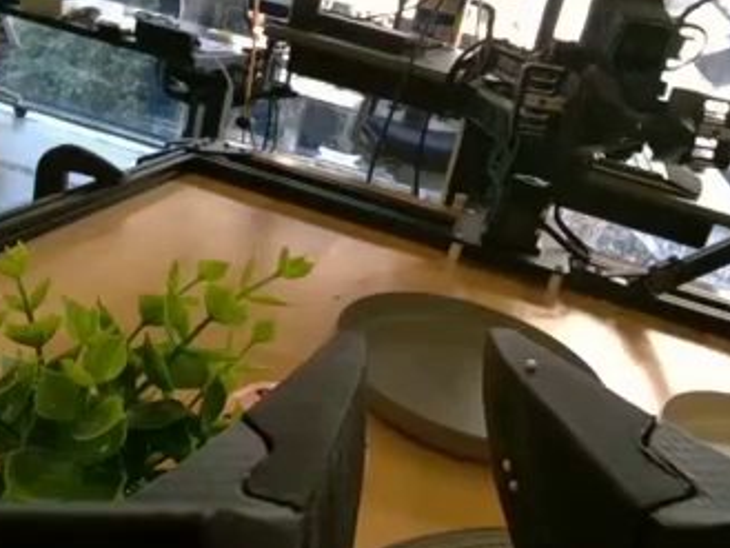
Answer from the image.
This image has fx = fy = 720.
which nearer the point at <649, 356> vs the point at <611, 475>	the point at <611, 475>
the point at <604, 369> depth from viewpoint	0.606 metres
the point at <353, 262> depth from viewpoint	0.689 metres
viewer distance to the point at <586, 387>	0.084 metres
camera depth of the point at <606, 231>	1.093 metres
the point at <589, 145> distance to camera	0.588 metres
